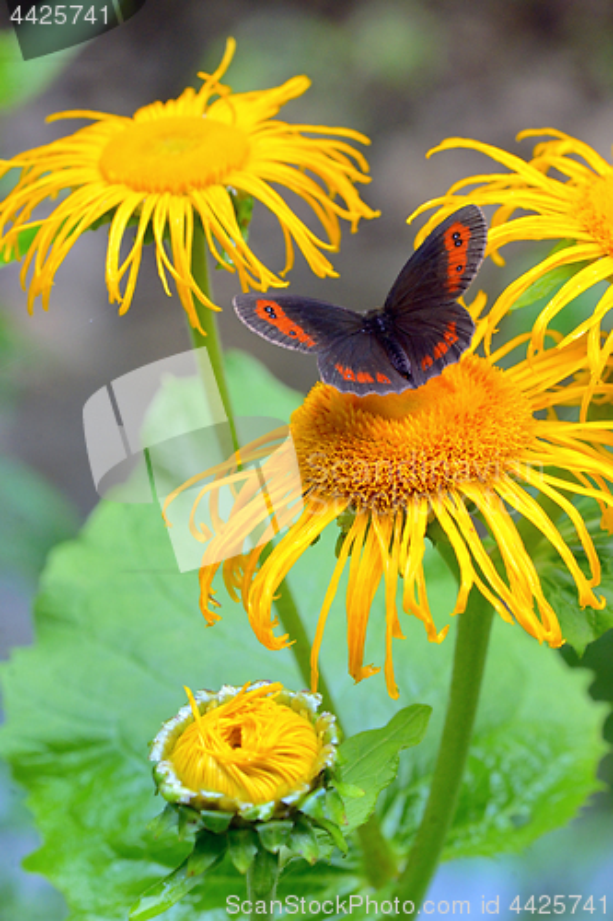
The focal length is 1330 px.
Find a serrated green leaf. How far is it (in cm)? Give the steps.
Pixel: (378, 759)
Edge pixels: (346, 829), (415, 704)
Size in the image = √((415 - 346)² + (829 - 704)²) = 143 px
True size ≈ 2.2 cm
Depth = focal length · true size / size in the image = 1330 · 2.2 / 143 = 20.5 cm
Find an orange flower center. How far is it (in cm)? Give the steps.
Pixel: (411, 437)
Edge pixels: (299, 459), (531, 413)
Size in the image = √((531 - 299)² + (459 - 413)²) = 237 px
True size ≈ 3.4 cm
Depth = focal length · true size / size in the image = 1330 · 3.4 / 237 = 19.1 cm
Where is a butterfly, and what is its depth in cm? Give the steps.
Pixel: (391, 326)
Edge pixels: (275, 343), (477, 269)
Size in the image = √((477 - 275)² + (343 - 269)²) = 215 px
True size ≈ 3.0 cm
Depth = focal length · true size / size in the image = 1330 · 3.0 / 215 = 18.6 cm
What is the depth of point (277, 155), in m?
0.218
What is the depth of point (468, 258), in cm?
18.3
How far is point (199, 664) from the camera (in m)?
0.273
